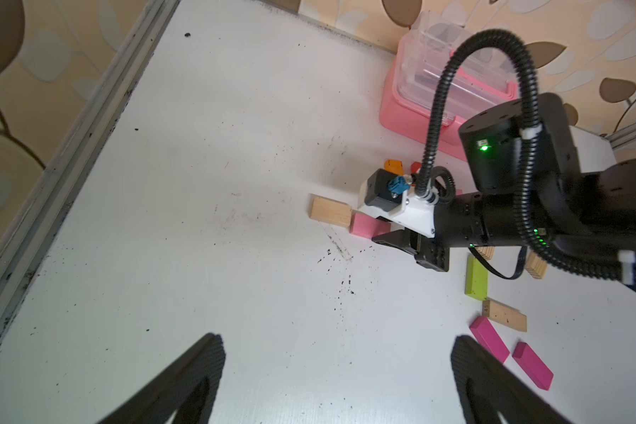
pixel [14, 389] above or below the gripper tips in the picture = below
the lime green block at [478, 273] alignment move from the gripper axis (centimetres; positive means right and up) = (22.8, -17.1)
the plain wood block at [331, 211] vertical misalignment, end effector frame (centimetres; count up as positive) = -6.8
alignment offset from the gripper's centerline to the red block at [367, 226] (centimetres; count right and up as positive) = (4.2, -9.0)
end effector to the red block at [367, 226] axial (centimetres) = 24.4
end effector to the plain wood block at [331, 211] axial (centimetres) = 24.5
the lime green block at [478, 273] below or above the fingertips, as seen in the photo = above
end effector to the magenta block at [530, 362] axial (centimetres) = 16.2
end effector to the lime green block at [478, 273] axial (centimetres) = 24.0
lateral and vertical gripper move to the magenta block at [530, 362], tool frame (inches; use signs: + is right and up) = (11.4, -10.5)
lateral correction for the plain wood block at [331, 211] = left
